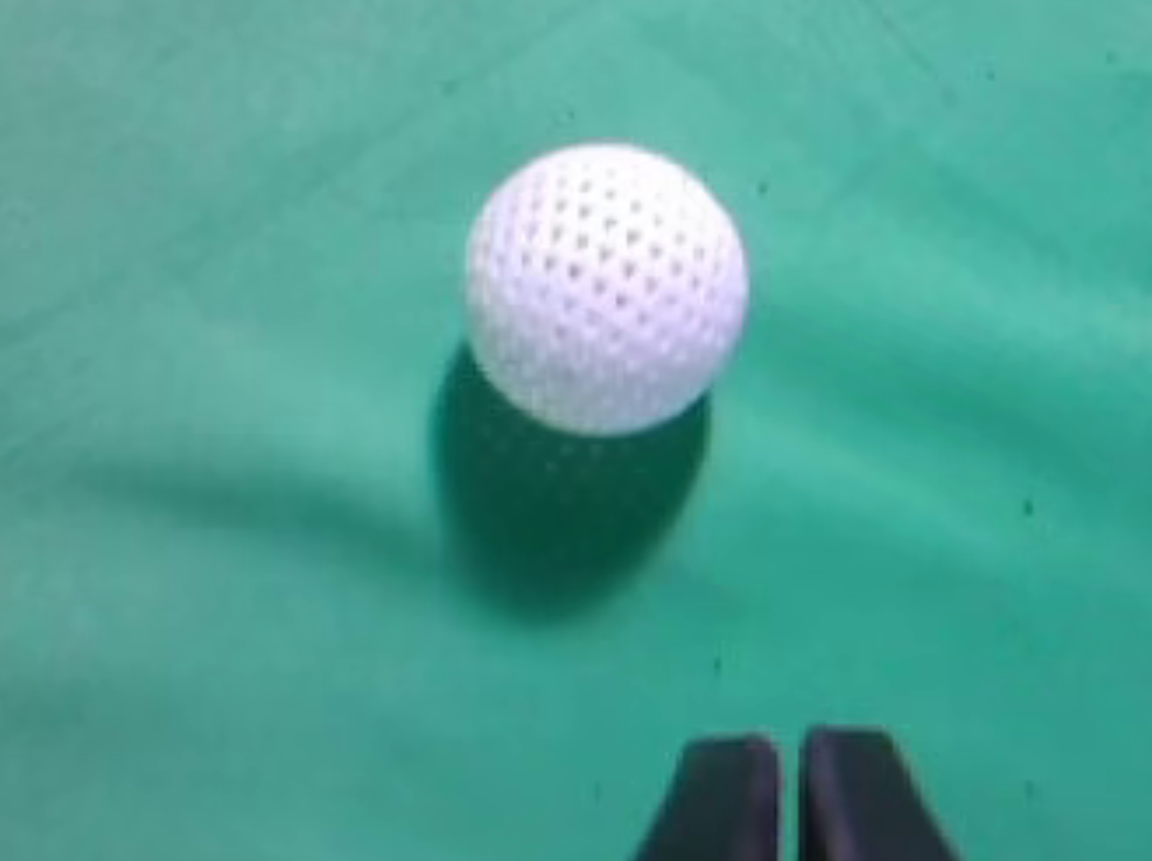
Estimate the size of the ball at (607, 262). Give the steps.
Actual span ≈ 3.9 cm
Opposite edges: (607, 145), (607, 435)
Span in the image = 435 − 145 = 290 px
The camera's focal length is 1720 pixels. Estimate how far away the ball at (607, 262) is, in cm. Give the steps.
Depth = focal length × actual span / span in the image = 1720 × 3.9 / 290 = 23.1 cm
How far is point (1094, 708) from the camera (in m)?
0.261
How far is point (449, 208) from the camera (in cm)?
26.4
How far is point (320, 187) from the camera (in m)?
0.262
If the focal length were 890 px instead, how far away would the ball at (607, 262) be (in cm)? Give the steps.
Depth = focal length × actual span / span in the image = 890 × 3.9 / 290 = 12.0 cm
